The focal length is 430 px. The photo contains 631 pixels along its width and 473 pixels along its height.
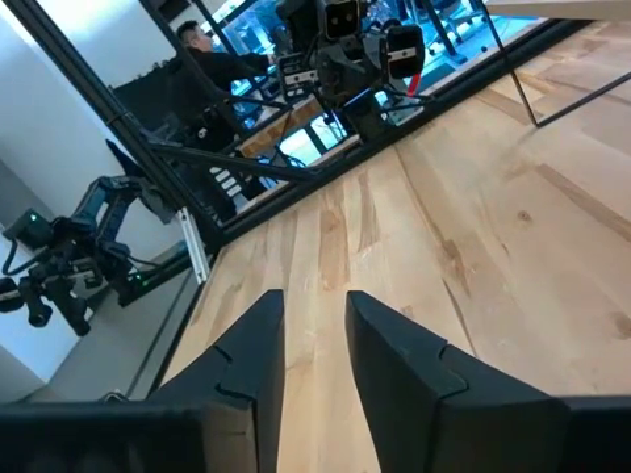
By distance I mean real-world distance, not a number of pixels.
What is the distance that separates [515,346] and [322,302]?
8.50 inches

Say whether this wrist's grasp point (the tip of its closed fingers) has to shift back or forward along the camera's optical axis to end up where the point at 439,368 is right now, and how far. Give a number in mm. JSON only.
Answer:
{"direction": "back", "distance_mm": 40}

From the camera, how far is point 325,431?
318mm

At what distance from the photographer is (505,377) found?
69 millimetres

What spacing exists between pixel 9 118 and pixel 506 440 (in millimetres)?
4761

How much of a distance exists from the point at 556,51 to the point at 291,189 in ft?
1.50

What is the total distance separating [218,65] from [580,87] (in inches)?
94.01

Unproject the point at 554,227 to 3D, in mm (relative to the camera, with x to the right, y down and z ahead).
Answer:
(189, -7, 353)

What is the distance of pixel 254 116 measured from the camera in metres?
2.27

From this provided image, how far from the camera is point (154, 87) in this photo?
2529mm

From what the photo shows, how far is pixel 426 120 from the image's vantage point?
2.352 feet

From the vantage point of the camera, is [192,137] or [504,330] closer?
[504,330]

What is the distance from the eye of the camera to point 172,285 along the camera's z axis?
2.866ft

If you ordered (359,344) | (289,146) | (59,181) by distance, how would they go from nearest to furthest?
(359,344), (289,146), (59,181)

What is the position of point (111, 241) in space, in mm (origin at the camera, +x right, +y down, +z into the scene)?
(-423, 10, 856)

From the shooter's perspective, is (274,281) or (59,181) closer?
(274,281)

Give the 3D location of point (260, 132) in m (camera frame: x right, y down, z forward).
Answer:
(-0.233, -0.441, 1.799)

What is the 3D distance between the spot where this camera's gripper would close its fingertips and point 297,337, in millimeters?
338

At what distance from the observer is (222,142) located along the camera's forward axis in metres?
2.14

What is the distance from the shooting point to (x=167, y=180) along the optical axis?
777 millimetres

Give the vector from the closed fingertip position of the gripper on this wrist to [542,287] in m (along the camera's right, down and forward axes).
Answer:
(0.156, 0.017, 0.202)

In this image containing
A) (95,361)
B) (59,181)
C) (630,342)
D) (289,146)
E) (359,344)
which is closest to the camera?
(359,344)

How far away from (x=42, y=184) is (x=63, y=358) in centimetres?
167.3

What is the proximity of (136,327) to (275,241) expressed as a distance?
310.8 cm

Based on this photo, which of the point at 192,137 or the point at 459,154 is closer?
the point at 459,154

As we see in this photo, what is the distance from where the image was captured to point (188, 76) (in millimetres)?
2467

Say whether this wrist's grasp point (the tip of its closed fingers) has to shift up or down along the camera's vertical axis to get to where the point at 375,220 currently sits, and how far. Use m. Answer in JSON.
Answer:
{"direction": "up", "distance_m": 0.039}
